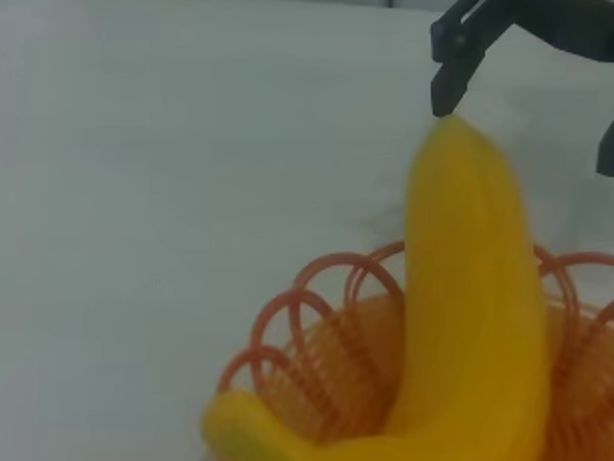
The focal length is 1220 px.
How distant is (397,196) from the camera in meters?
0.542

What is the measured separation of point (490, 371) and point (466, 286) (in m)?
0.036

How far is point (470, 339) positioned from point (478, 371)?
0.014 m

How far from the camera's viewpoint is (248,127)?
622 millimetres

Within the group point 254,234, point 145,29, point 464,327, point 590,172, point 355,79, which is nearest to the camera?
point 464,327

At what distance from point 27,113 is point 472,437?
0.402 m

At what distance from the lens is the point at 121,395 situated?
1.275 feet

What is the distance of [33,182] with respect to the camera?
1.807ft

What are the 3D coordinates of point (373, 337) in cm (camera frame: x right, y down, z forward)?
(2.0, 3.3, 37.6)

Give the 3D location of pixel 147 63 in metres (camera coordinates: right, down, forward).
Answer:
(-0.093, -0.099, 0.720)

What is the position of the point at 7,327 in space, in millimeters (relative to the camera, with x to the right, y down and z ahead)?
(-106, 34, 427)

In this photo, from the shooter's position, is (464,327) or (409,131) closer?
(464,327)

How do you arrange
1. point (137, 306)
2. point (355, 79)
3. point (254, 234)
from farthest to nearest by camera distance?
point (355, 79)
point (254, 234)
point (137, 306)

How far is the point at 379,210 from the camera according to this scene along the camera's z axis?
0.528 meters

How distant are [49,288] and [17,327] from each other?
0.031 meters

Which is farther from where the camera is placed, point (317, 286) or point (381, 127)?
point (381, 127)

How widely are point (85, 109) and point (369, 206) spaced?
188mm

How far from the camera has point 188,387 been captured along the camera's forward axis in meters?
0.394

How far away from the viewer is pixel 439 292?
35.3 centimetres

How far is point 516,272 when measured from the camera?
359 mm

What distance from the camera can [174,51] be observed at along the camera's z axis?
74.7 cm

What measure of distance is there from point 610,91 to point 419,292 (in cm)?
35.9
